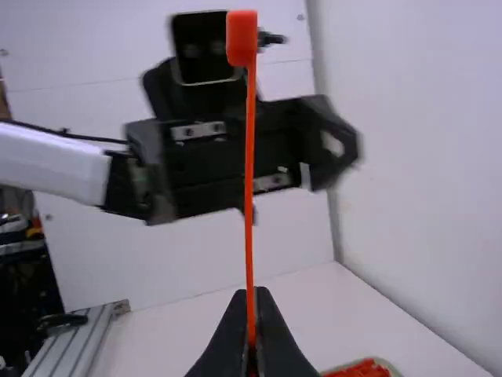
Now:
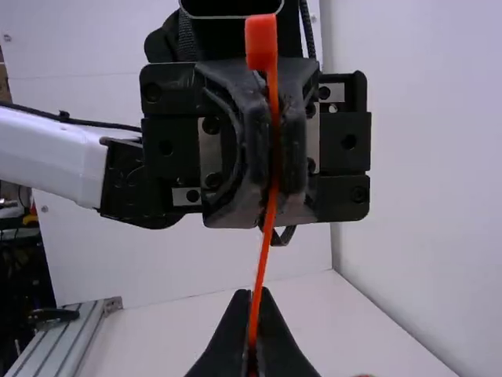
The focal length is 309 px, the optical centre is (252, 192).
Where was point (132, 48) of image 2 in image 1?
[125, 55]
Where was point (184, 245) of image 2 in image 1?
[187, 245]
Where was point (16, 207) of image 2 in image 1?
[18, 221]
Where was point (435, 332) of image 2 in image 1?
[437, 313]
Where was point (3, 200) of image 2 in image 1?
[6, 215]
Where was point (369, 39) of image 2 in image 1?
[354, 33]
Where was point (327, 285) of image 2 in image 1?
[330, 276]
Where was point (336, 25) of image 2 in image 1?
[323, 21]
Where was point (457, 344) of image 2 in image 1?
[458, 322]
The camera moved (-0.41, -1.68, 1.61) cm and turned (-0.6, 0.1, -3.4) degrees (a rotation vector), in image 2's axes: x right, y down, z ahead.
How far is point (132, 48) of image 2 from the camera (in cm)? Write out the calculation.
Match in image 1: (125, 55)
Lens distortion: small
Corrected for the turn = (125, 55) rotated by (0.6, -0.1, 3.4) degrees = (132, 44)
Disparity in y = 44 - 48 = -4 px, too small to triangulate
Estimated depth ≈ 73.8 cm
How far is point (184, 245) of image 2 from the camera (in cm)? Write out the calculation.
Match in image 1: (187, 245)
Lens distortion: small
Corrected for the turn = (187, 245) rotated by (0.6, -0.1, 3.4) degrees = (184, 238)
Disparity in y = 238 - 245 = -7 px, too small to triangulate
Estimated depth ≈ 84.3 cm
